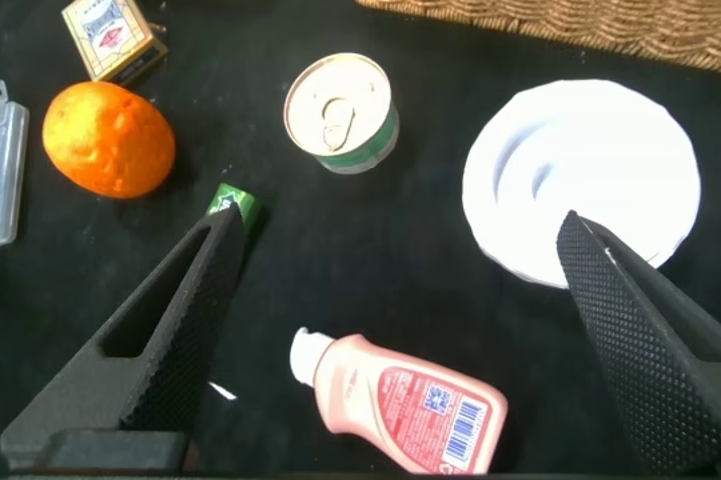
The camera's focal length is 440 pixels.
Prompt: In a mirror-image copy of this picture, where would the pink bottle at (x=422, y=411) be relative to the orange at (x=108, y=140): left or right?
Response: Left.

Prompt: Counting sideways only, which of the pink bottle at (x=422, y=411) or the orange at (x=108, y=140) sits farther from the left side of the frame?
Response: The pink bottle.

